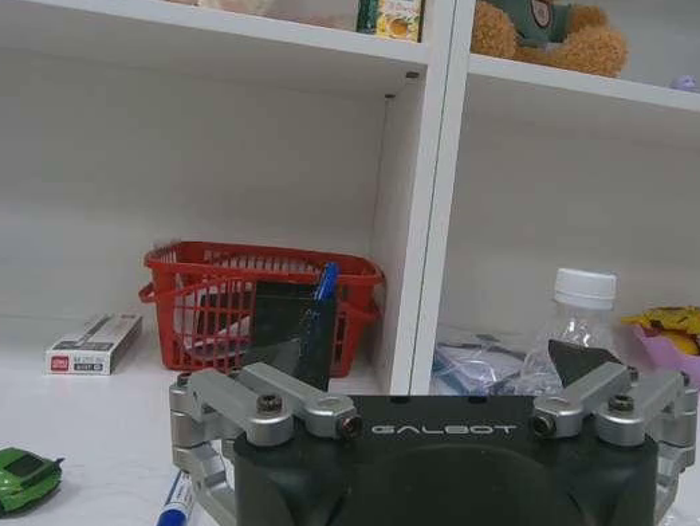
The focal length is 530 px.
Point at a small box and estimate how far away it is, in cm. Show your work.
Pixel: (94, 344)
Opposite edges: (52, 344), (132, 344)
Size in the image = 132 - 52 = 80 px
Physical size ≈ 7.7 cm
Depth = focal length × physical size / size in the image = 530 × 7.7 / 80 = 51.0 cm
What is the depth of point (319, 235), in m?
0.70
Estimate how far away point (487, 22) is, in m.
0.52
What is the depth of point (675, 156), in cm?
79.2
